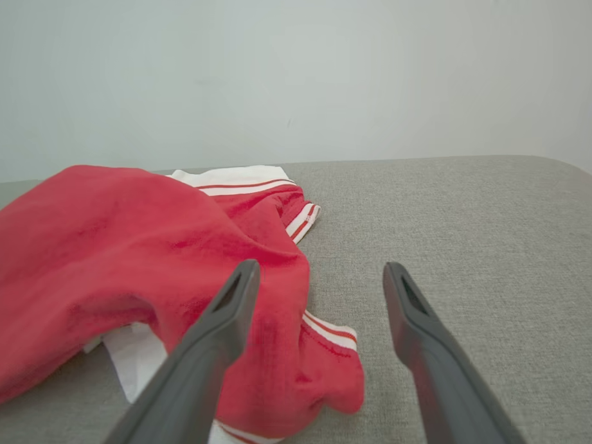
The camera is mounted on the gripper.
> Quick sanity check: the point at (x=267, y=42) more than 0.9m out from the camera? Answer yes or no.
no
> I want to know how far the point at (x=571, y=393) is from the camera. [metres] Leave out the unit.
0.14
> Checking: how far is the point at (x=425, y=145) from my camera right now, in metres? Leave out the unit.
0.64
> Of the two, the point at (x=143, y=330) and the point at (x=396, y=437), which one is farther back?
point at (x=143, y=330)
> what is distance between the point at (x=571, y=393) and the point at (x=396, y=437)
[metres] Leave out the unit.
0.09
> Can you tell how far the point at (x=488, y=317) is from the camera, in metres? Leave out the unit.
0.18
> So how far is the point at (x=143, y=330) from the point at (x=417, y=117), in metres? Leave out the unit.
0.60
